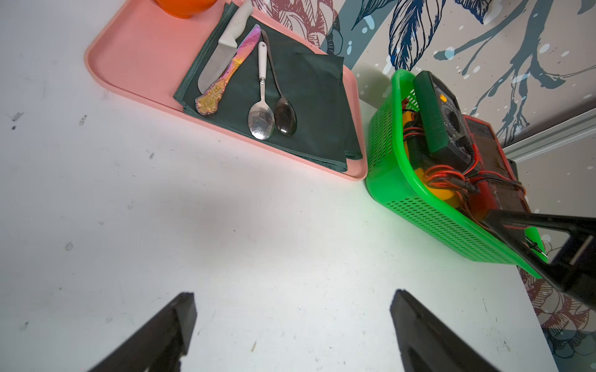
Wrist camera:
the surface at (449, 233) depth from viewpoint (cm):
34
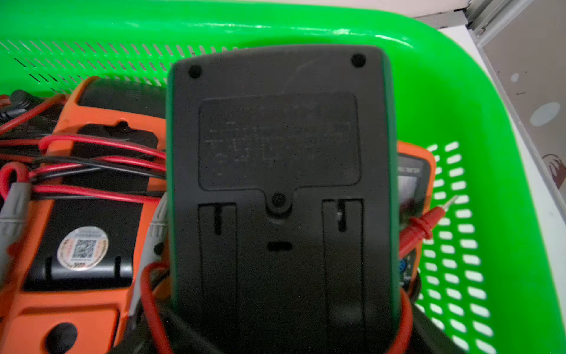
the surface at (337, 160) depth from viewpoint (cm):
6
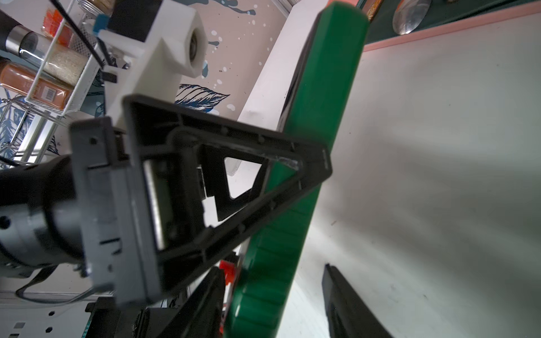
the surface at (381, 163) depth from viewpoint (cm):
19
